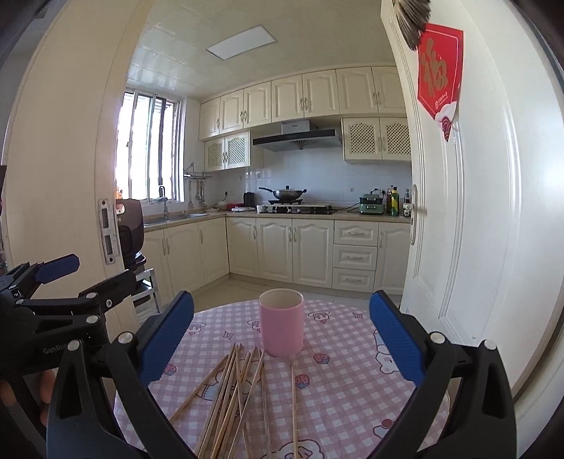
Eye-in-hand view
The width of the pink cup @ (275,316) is 8 centimeters.
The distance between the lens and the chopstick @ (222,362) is 32 centimeters.
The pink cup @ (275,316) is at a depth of 33 centimeters.
